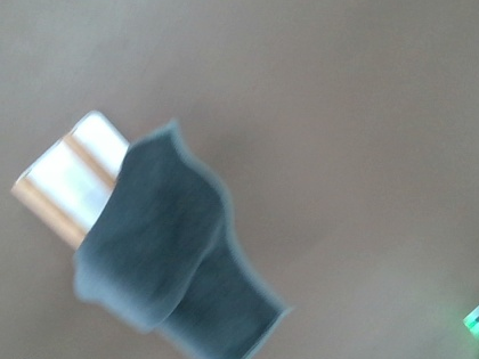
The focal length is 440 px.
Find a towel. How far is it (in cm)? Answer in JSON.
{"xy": [168, 258], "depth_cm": 35.7}
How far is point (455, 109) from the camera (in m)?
0.526
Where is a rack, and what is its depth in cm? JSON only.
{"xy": [68, 182], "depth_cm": 43.9}
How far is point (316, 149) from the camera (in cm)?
49.6
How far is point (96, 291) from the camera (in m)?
0.346
